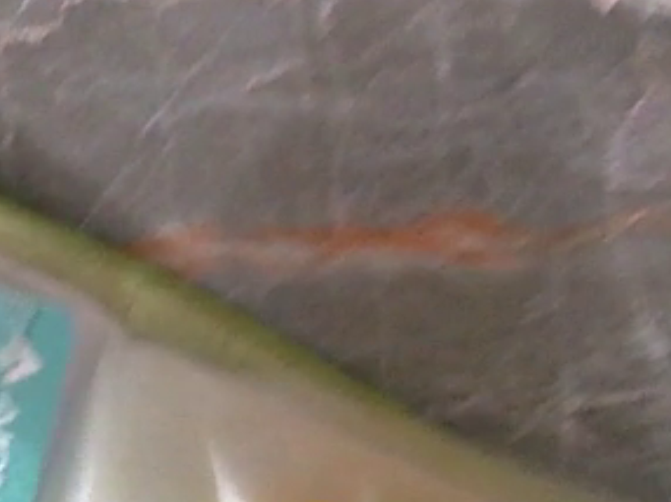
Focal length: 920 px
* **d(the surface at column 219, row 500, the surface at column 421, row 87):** 5 centimeters.
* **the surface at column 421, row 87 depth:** 10 centimeters.
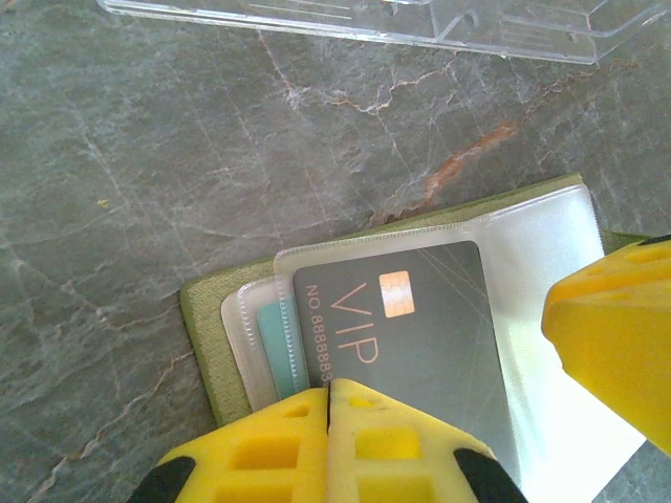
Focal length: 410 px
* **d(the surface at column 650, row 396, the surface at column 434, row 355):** 5 centimeters.
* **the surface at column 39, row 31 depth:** 8 centimeters.
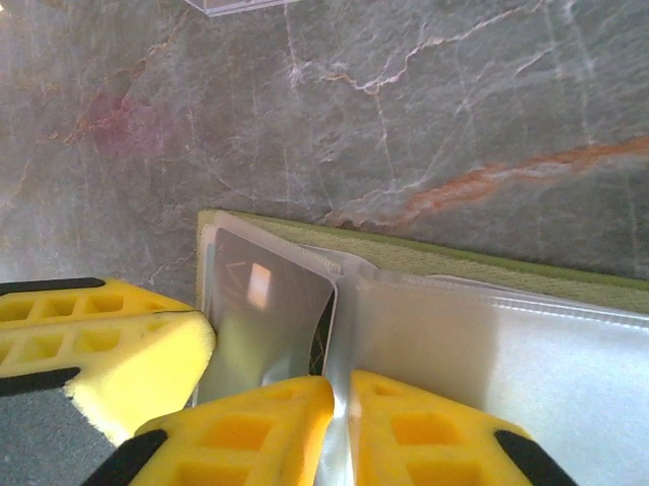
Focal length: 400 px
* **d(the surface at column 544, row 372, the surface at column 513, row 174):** 4 centimeters.
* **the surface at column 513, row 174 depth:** 7 centimeters.
